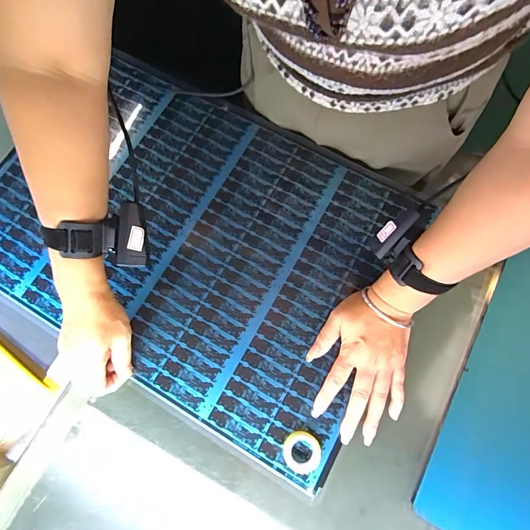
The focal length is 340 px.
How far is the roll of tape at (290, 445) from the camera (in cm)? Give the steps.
Edges: (301, 430), (301, 475)
Physical size ≈ 5.1 cm
Size in the image = 475 - 430 = 45 px
Depth = focal length * physical size / size in the image = 340 * 5.1 / 45 = 38.5 cm
